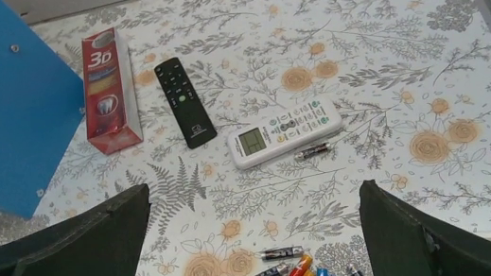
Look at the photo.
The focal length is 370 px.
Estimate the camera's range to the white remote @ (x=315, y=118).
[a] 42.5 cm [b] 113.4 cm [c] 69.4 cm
[a] 42.5 cm
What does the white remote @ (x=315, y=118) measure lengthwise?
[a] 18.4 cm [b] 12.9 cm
[b] 12.9 cm
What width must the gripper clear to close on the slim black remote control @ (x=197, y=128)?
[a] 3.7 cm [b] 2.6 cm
[a] 3.7 cm
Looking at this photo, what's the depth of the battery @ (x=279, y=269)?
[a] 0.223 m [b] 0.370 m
[b] 0.370 m
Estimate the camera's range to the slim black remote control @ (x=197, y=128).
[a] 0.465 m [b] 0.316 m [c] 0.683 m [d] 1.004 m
[a] 0.465 m
